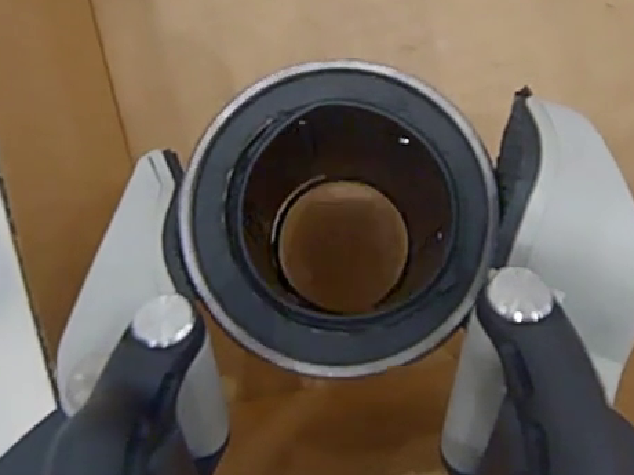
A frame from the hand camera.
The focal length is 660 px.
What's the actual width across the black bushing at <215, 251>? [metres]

About 0.052 metres, judging by the image.

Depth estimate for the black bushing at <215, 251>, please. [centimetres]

Roughly 10.5 centimetres.

